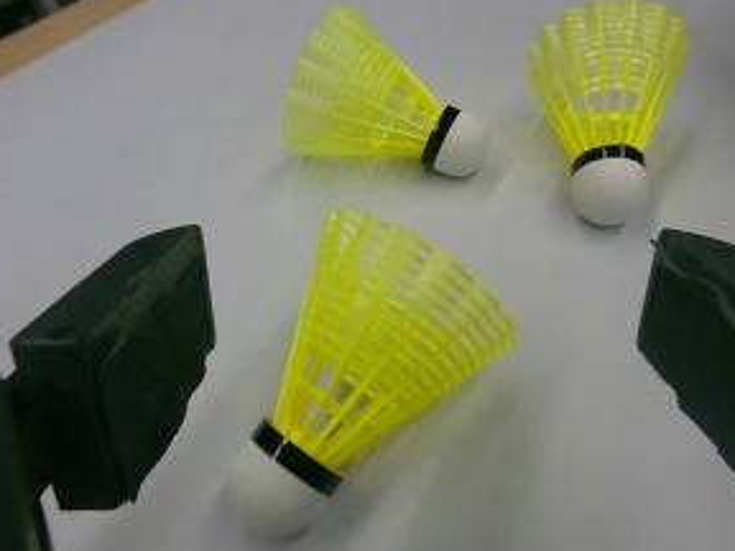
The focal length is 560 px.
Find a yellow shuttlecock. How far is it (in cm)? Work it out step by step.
Position in the image: (611, 52)
Endpoints: (535, 87), (653, 120)
Span in the image = √((653 - 535)² + (120 - 87)²) = 123 px
Physical span ≈ 4.9 cm
Depth = focal length × physical span / span in the image = 560 × 4.9 / 123 = 22.3 cm
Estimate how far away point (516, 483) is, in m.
0.153
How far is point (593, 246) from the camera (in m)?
0.209
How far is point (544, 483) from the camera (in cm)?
15.3
